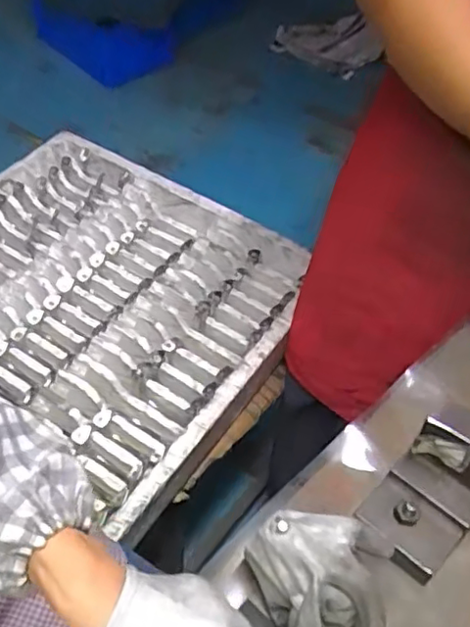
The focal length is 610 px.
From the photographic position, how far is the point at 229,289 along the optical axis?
35.32 inches

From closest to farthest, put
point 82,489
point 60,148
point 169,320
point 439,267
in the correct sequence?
point 82,489, point 439,267, point 169,320, point 60,148

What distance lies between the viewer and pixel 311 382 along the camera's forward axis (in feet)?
2.808

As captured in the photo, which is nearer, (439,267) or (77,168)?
(439,267)

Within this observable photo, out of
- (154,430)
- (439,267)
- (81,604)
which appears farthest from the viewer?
(154,430)

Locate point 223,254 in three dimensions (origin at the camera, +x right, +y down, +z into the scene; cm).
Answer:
(-1.9, -8.8, 93.7)

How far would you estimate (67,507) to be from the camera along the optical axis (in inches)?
12.74

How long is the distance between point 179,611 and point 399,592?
162 millimetres

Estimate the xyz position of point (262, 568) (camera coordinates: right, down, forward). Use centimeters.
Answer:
(1.7, 15.9, 36.8)

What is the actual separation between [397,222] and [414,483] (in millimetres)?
285

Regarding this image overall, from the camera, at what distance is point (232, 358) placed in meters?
0.843

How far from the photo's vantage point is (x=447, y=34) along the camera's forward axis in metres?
0.586

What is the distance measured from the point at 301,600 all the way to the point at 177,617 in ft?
0.264

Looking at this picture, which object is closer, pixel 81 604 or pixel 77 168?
pixel 81 604

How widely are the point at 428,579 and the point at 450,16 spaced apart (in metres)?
0.456

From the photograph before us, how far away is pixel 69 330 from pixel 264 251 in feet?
1.073

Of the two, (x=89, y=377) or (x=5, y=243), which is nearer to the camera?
(x=89, y=377)

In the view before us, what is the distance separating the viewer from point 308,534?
1.196ft

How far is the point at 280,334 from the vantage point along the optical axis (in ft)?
2.755

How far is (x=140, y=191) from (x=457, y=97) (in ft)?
1.669

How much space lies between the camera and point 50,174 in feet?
3.328

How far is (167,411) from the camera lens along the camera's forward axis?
0.789m

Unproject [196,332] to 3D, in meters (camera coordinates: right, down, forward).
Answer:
(-0.056, 0.028, 0.859)
